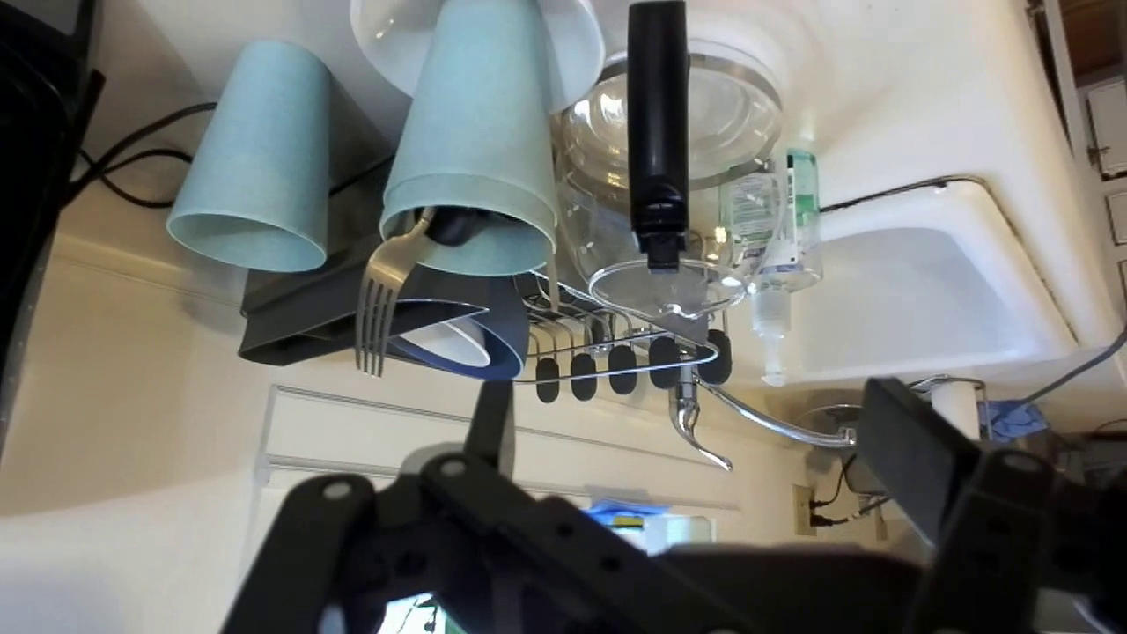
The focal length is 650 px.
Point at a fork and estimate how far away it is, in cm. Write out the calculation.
Position in the image: (394, 273)
Edges: (356, 363), (408, 231)
Size in pixels = sqrt((408 - 356)^2 + (363 - 231)^2) = 142 px
Actual size ≈ 7.3 cm
Distance = focal length * actual size / size in pixels = 650 * 7.3 / 142 = 33.4 cm
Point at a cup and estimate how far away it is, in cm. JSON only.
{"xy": [475, 106], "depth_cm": 30.9}
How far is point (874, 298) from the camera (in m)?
0.903
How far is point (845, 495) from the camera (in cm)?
153.6
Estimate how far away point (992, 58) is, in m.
0.386
